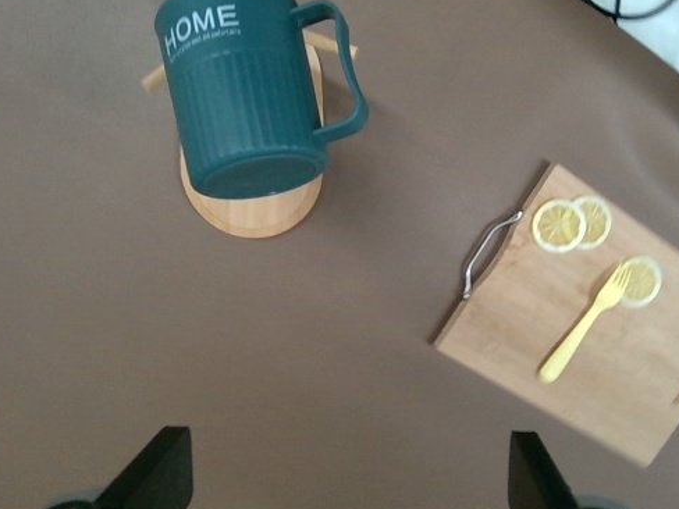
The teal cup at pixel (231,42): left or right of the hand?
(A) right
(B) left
(B)
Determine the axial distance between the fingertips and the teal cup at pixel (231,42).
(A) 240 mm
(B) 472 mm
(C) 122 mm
(C)
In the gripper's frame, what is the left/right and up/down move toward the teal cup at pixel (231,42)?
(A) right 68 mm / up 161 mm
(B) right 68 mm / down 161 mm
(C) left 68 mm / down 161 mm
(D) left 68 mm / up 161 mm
(D)
